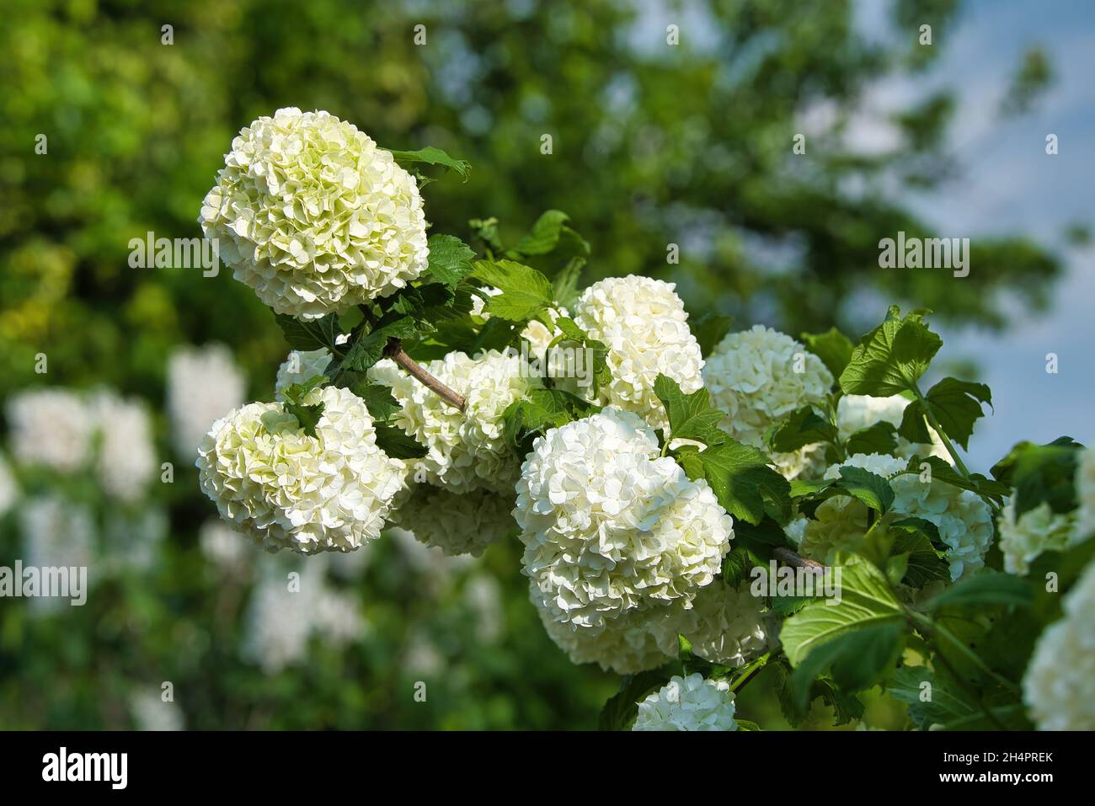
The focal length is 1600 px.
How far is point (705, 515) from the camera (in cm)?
54.7
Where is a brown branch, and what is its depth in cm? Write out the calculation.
Pixel: (423, 375)
Edge pixels: (387, 345), (463, 408)
Apparent size = √((463 − 387)² + (408 − 345)²) = 99 px
Actual size ≈ 3.6 cm
Distance from the camera = focal length × actual size ÷ apparent size = 1600 × 3.6 ÷ 99 = 58.2 cm
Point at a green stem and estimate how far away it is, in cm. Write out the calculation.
Pixel: (941, 434)
Edge pixels: (913, 386), (968, 477)
Apparent size = √((968 − 913)² + (477 − 386)²) = 106 px
Actual size ≈ 4.0 cm
Distance from the camera = focal length × actual size ÷ apparent size = 1600 × 4.0 ÷ 106 = 60.4 cm
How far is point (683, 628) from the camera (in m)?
0.59
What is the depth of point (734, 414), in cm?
63.8
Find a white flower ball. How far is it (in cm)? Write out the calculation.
Pixel: (314, 216)
Edge pixels: (222, 168), (422, 270)
Apparent size = √((422 − 222)² + (270 − 168)²) = 225 px
Actual size ≈ 7.7 cm
Distance from the camera = focal length × actual size ÷ apparent size = 1600 × 7.7 ÷ 225 = 54.8 cm
